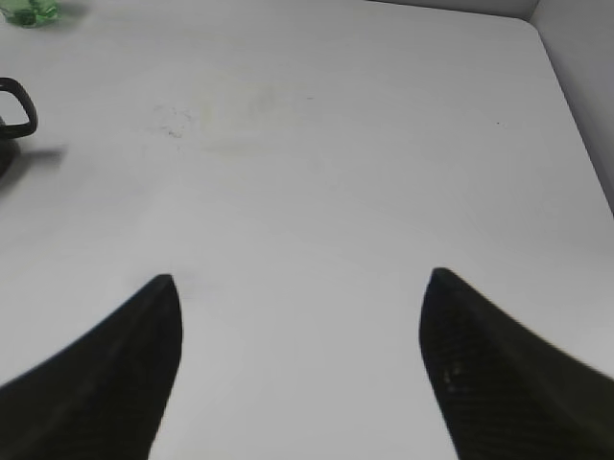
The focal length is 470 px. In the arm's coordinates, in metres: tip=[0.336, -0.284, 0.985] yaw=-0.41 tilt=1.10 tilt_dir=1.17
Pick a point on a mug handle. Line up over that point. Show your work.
Mug handle: at (10, 131)
Going straight down, the gripper lands: below the picture
Gap right in the picture ≈ -0.234 m
Gap up in the picture ≈ 0.235 m
Picture right, in the arm's axes = (cos(yaw), sin(yaw)) = (cos(-0.41), sin(-0.41)) = (0.917, -0.399)
Picture up, in the arm's axes = (-sin(yaw), cos(yaw)) = (0.399, 0.917)
Move = gap right * picture right + gap up * picture up = -0.234 * (0.917, -0.399) + 0.235 * (0.399, 0.917) = (-0.121, 0.309) m
Goal = tip + move = (0.336, -0.284) + (-0.121, 0.309) = (0.215, 0.025) m
Length of the move = sqrt((-0.121)^2 + 0.309^2) = 0.332 m
Lined up to begin with (within 0.02 m)? 0.332 >= 0.02, so no
